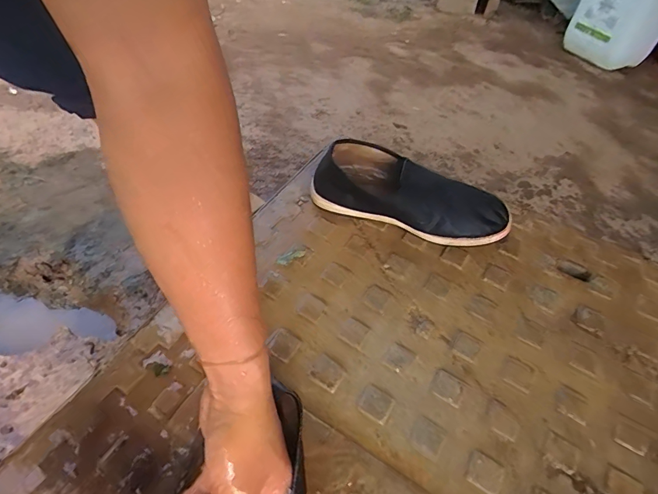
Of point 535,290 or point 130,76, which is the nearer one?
point 130,76

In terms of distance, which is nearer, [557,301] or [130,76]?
[130,76]

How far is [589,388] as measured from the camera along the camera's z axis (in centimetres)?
41.2

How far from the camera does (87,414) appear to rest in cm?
36.6

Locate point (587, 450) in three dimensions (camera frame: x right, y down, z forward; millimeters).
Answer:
(235, 185, 376)

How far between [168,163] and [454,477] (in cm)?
34.3

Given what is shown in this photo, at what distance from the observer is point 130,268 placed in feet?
2.513

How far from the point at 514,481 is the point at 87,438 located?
37.2cm

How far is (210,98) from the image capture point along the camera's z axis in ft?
0.749

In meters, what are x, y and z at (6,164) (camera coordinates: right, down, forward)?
(-0.702, -0.180, 0.870)

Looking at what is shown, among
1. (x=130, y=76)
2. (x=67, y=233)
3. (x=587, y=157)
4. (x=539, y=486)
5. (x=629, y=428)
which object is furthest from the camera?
(x=587, y=157)

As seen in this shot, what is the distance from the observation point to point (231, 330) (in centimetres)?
27.5

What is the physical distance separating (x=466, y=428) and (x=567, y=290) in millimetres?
215

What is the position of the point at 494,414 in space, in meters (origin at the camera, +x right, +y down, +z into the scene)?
(0.157, 0.159, 0.390)

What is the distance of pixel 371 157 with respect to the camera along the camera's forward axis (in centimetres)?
55.4

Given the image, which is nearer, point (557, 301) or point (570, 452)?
point (570, 452)

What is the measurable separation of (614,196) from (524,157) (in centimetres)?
22.9

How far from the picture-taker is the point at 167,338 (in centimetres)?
41.8

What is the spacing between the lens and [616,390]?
0.412 meters

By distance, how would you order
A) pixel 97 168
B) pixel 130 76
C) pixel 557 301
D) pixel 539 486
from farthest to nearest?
pixel 97 168 → pixel 557 301 → pixel 539 486 → pixel 130 76

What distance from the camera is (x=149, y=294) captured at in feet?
2.438

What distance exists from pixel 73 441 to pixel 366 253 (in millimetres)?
351

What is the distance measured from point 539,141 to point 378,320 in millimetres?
934
